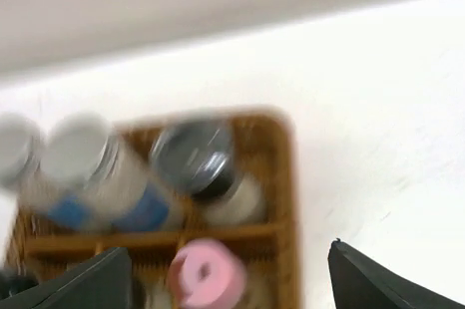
Is the dark-lidded jar at <192, 154> located at the right of the gripper, in this picture? Write 1 for yes and 0 for no.
0
Is the pink-capped bottle at <212, 284> located at the right of the gripper, in this picture? Write 1 for yes and 0 for no.
0
From the fingertips, how far forward (along the gripper axis) is the dark-lidded jar at <192, 154>?
132 millimetres
How far is the pink-capped bottle at <212, 284> beyond where the jaws currently end, along the gripper axis?
50 millimetres
